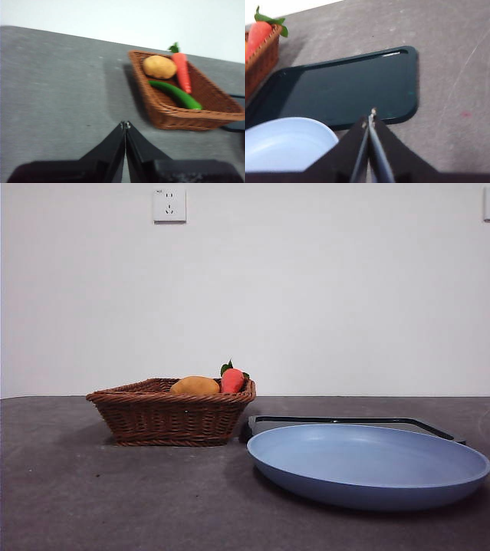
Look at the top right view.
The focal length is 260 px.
<question>Tell me how much farther the gripper must advance to line up with the plate at 255,155. Don't use digits.</question>
<answer>fifteen centimetres</answer>
<question>side-to-side offset of the dark tray at 353,86 from fingertips
Don't use digits.</question>
<answer>left: two centimetres</answer>
<question>How far must I translate sideways so my jaws align with the plate at 255,155? Don't use digits.</question>
<answer>left: fourteen centimetres</answer>
<question>How much more forward travel do the fingers need to be level with the dark tray at 353,86? Don't use digits.</question>
<answer>twenty-three centimetres</answer>
<question>Looking at the wrist camera feed, what's the up/down separation between the plate at 255,155 and the gripper's pointing line? Don't use digits.</question>
<answer>down: fourteen centimetres</answer>
